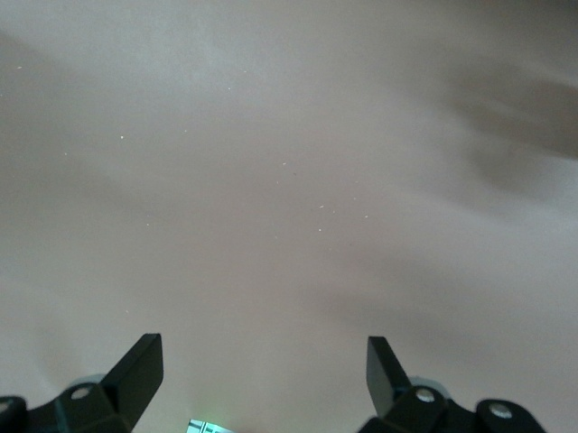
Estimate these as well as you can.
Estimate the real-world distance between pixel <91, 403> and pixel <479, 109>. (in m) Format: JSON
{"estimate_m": 0.570}
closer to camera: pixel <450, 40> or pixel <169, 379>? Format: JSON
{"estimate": "pixel <450, 40>"}
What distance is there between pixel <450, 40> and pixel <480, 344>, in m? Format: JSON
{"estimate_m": 0.489}
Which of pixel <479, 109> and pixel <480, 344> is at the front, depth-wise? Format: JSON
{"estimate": "pixel <479, 109>"}
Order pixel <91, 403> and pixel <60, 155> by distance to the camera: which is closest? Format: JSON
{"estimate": "pixel <91, 403>"}
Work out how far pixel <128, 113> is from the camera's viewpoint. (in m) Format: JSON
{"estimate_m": 0.550}
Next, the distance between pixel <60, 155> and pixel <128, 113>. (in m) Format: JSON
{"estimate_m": 0.140}
